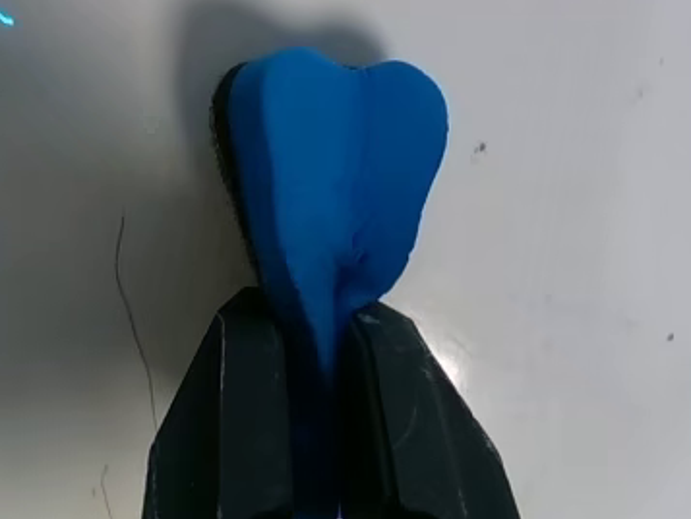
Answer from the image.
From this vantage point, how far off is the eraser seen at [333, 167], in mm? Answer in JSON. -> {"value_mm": 113}
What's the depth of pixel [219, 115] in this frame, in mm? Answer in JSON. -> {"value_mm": 121}
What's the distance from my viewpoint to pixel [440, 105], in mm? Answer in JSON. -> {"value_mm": 122}
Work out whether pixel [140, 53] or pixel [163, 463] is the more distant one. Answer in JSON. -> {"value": "pixel [140, 53]"}
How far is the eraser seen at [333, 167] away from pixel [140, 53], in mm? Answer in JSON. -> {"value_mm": 35}
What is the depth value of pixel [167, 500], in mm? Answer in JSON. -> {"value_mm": 78}
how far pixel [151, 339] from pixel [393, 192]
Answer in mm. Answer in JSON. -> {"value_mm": 47}
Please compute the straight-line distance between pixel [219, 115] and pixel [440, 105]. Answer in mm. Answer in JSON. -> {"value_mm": 35}
